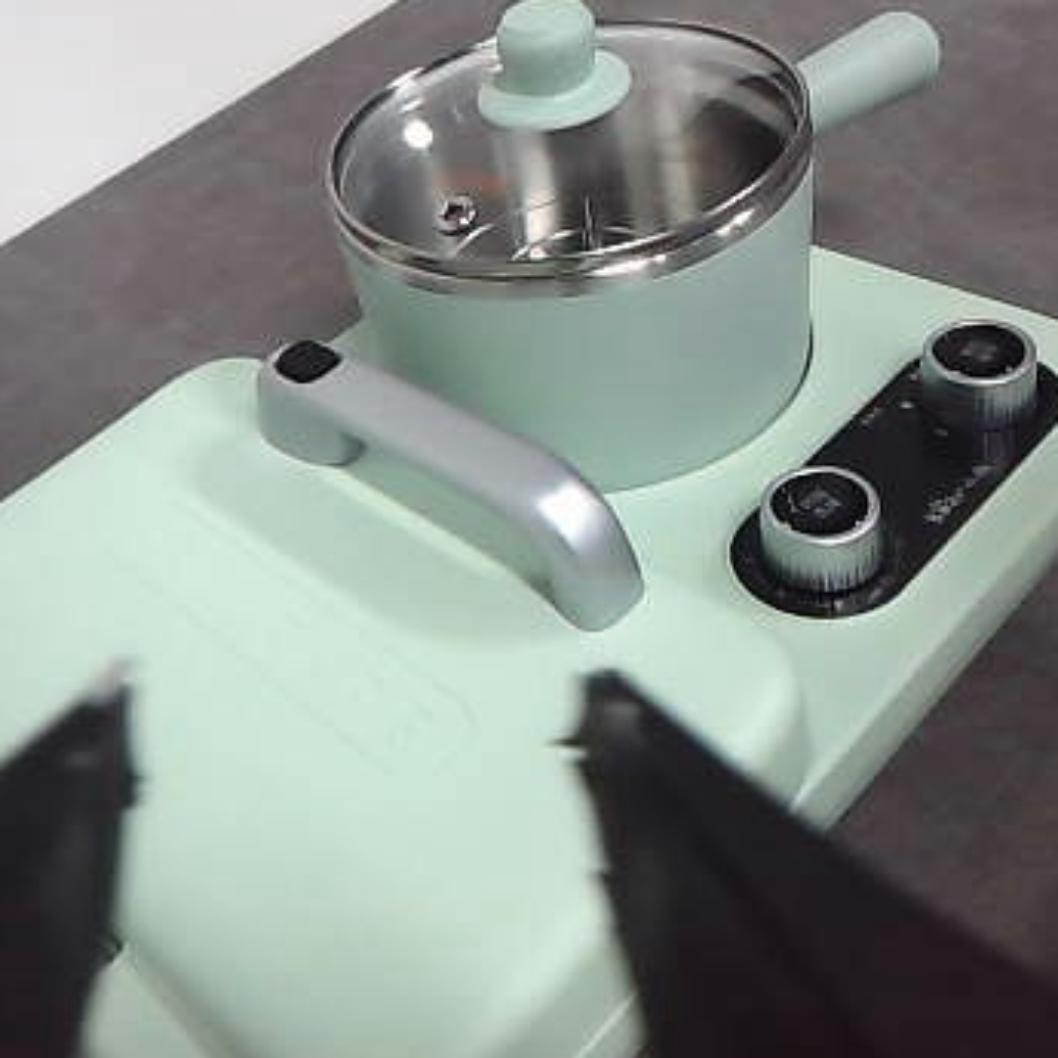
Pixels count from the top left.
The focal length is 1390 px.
Of the right or left border of the picture, which does the knob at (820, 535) sit away from?

Left.

Swinging the camera to the left, is the knob lost from view later or earlier than the middle of the current shot?

Earlier.

